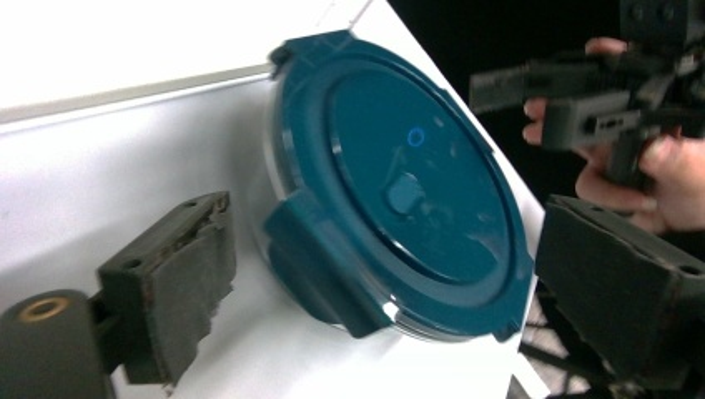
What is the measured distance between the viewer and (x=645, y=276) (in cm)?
6.7

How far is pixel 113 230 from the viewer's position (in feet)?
0.443

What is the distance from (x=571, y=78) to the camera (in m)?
0.237

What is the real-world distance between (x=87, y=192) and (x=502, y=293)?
0.171m

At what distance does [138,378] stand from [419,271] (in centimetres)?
9.0

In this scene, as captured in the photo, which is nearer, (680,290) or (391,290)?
(680,290)

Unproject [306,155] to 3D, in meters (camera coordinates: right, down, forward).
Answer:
(-0.015, -0.015, 0.120)

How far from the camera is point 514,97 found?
0.251 m

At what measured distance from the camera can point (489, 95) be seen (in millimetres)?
249

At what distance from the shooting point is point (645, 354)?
6.7cm

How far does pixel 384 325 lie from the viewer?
0.354 ft

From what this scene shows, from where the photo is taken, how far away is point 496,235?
0.563 feet

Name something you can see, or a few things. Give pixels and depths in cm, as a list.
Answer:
- dark teal clip-on lid (408, 167): 15.2 cm

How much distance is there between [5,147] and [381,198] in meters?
0.134

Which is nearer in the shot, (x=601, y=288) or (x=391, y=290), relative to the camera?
(x=601, y=288)

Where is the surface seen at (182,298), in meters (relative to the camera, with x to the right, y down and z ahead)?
(-0.034, 0.019, 0.071)

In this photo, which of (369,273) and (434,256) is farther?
(434,256)

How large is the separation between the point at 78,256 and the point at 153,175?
43 millimetres
